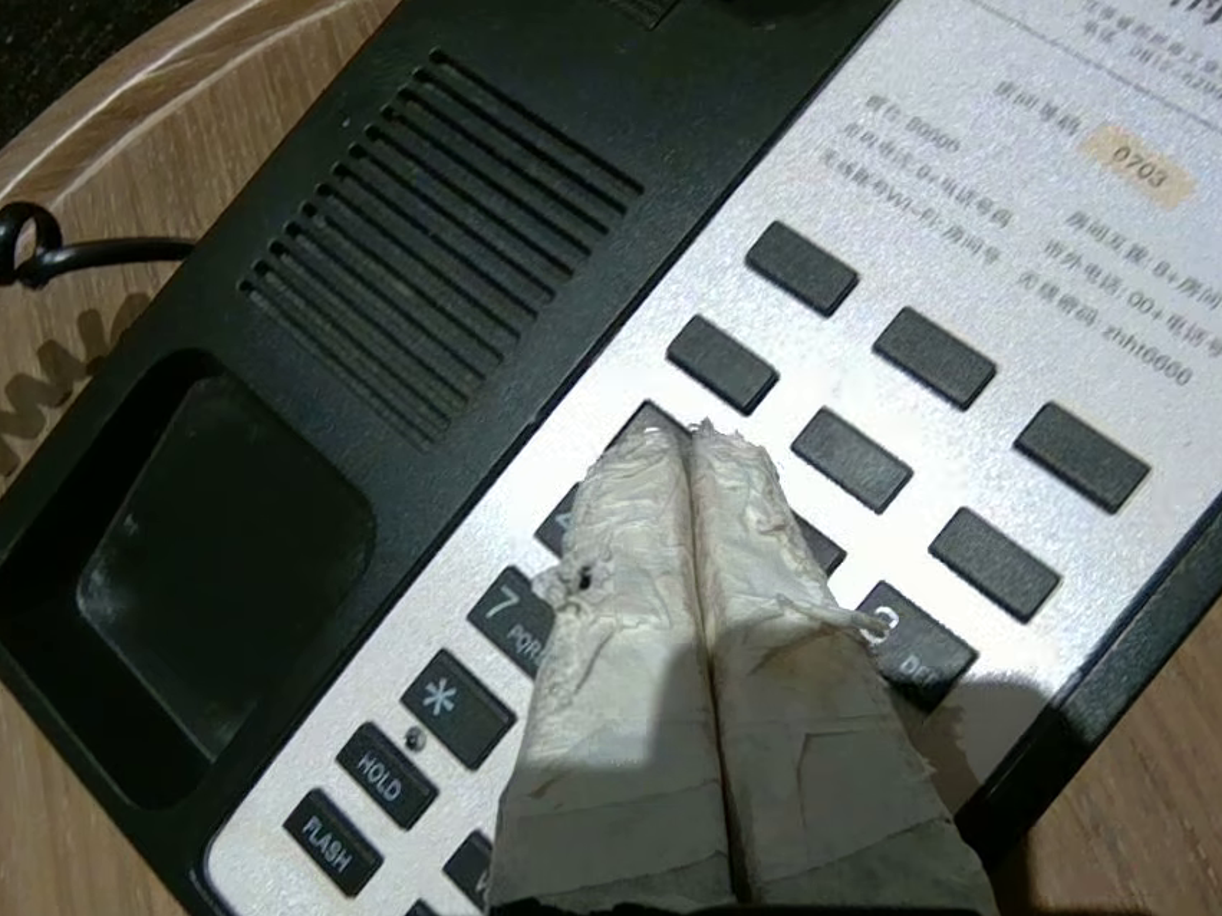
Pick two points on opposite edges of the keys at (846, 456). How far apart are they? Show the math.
Actual size ≈ 1.5 cm
Edge pixels: (806, 426), (898, 495)
Size in the image = sqrt((898 - 806)^2 + (495 - 426)^2) = 115 px
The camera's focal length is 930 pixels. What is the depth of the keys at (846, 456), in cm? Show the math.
Distance = focal length * actual size / size in the image = 930 * 1.5 / 115 = 12.1 cm
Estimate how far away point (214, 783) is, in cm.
13.9
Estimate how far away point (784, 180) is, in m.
0.135
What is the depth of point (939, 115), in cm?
13.1
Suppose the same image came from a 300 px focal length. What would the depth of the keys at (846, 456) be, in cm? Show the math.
Distance = focal length * actual size / size in the image = 300 * 1.5 / 115 = 3.9 cm
